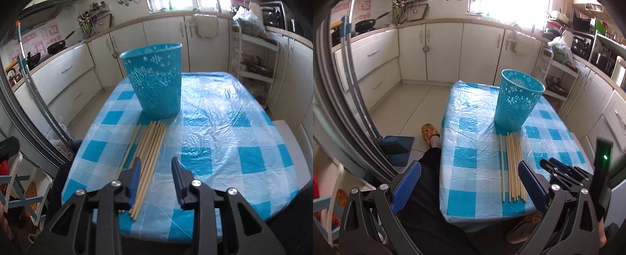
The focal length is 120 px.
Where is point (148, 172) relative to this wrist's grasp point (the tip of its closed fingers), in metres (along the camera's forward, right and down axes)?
(0.063, -0.014, 0.032)

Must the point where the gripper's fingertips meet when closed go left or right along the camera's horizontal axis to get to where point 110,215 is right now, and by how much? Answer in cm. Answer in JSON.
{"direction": "left", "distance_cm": 2.6}

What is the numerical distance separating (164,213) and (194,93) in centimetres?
31.4

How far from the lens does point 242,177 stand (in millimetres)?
148

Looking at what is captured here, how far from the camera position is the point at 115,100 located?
0.379m

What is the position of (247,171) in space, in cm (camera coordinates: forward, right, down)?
(15.0, 15.3, 6.7)

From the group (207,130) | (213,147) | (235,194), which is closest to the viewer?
(235,194)

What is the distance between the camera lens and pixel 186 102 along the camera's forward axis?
31.0 centimetres

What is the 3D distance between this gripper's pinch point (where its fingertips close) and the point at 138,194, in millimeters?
77

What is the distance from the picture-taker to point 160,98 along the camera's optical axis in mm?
237

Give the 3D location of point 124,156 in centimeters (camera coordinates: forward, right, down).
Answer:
(22.8, -6.2, 4.8)

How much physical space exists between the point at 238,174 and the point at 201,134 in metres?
0.109

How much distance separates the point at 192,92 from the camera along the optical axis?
34.0cm

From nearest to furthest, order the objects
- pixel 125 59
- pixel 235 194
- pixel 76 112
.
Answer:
pixel 235 194 < pixel 125 59 < pixel 76 112

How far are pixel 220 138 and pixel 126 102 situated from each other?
0.280m

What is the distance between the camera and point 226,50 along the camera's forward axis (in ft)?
2.323

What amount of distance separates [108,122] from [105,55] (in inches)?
45.64

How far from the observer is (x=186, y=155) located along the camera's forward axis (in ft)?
0.674

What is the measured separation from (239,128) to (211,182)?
142 millimetres

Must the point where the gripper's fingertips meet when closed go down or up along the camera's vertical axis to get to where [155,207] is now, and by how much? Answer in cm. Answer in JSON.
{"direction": "down", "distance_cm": 7.4}

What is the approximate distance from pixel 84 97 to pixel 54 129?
837 mm

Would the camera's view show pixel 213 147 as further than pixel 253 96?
No

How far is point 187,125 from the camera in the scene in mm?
255

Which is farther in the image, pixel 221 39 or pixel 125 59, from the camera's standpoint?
pixel 221 39

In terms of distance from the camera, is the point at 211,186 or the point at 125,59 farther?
the point at 125,59

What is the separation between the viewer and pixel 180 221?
13.0 cm

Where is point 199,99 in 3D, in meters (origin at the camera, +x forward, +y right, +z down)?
(0.311, 0.118, -0.090)
